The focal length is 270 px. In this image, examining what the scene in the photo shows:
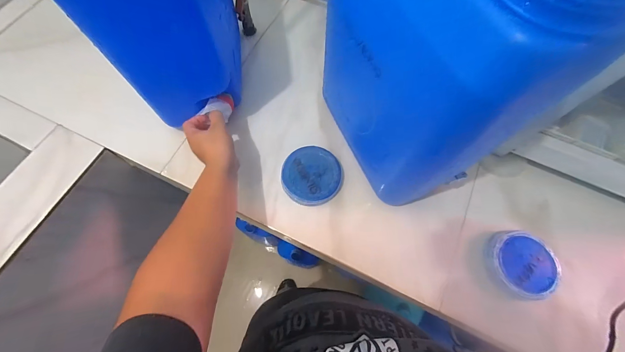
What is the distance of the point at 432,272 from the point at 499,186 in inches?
8.97

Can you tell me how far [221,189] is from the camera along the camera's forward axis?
0.41 metres

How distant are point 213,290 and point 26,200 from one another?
496 millimetres

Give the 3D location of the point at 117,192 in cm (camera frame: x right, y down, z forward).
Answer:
(-47.6, 4.1, 65.8)

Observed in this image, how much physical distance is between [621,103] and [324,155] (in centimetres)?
57.0

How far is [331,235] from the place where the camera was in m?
0.52

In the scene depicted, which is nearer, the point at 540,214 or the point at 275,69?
the point at 540,214

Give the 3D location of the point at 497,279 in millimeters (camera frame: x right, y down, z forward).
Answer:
(329, 183, 478)

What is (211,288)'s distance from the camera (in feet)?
1.10

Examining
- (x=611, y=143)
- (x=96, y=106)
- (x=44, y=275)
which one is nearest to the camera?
(x=611, y=143)

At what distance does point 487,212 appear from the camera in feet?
1.74

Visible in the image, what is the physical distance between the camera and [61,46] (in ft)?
2.67

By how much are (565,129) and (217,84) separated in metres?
0.67

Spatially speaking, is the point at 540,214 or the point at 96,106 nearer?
the point at 540,214

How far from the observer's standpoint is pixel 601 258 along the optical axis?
51.4 cm

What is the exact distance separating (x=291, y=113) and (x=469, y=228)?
0.44m

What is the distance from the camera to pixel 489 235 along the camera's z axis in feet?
1.65

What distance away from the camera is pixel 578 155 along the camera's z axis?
1.645ft

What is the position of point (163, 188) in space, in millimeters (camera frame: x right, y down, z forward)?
(-428, 36, 773)

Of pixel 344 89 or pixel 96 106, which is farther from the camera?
pixel 96 106

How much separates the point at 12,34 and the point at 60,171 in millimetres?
490

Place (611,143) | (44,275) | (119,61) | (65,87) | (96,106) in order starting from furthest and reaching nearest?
1. (96,106)
2. (65,87)
3. (44,275)
4. (611,143)
5. (119,61)

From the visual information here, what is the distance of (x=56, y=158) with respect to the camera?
1.843 feet
